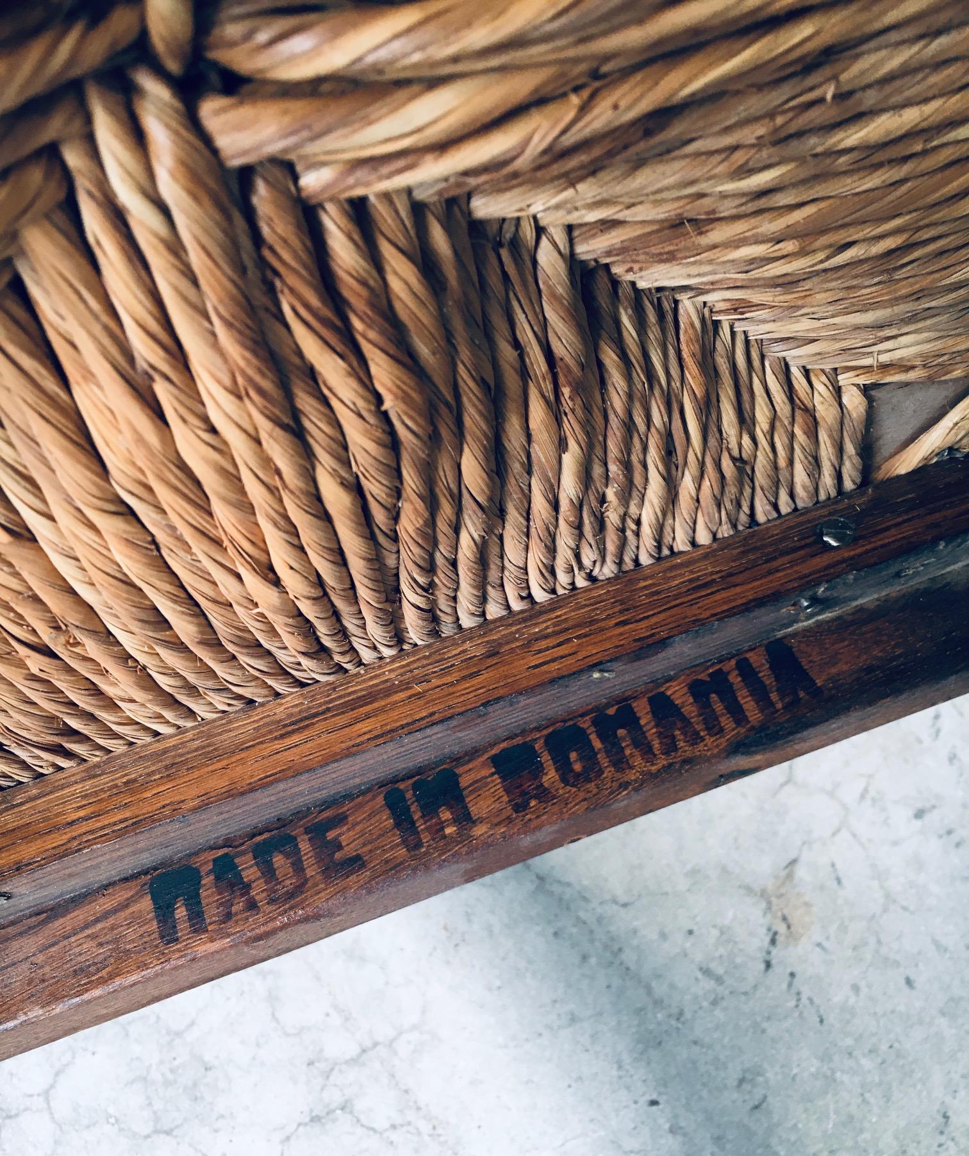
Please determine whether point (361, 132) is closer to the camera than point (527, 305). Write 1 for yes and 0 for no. 1
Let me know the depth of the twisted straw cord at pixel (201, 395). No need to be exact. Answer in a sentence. In camera coordinates, the twisted straw cord at pixel (201, 395) has a depth of 27 cm.
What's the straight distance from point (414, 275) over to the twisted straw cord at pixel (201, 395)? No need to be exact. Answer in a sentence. The actual distance between point (414, 275) and the twisted straw cord at pixel (201, 395) is close to 6 cm.
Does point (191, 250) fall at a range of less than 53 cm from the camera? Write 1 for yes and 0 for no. 1
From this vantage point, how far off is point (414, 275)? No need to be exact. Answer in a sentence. Looking through the camera, point (414, 275) is about 27 cm away.
